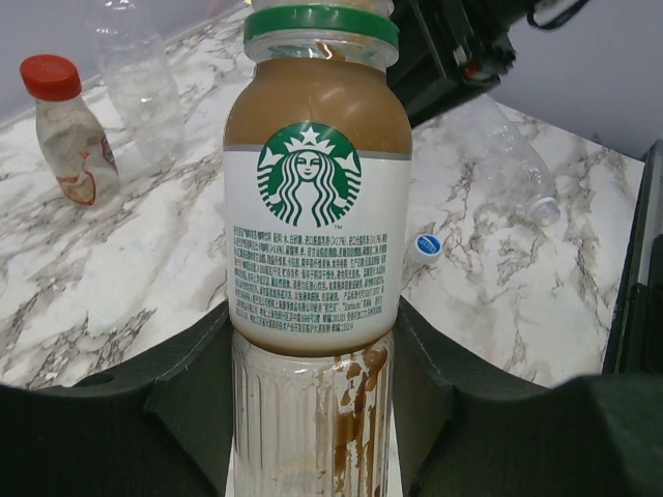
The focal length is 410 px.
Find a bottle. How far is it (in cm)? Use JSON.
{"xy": [75, 145], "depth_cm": 37.7}
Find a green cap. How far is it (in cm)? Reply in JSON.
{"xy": [329, 18], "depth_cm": 9.1}
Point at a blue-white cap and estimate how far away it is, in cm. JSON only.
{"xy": [427, 251], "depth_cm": 42.6}
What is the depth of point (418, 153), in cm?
54.0
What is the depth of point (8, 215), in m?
0.41
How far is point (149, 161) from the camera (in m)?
0.48
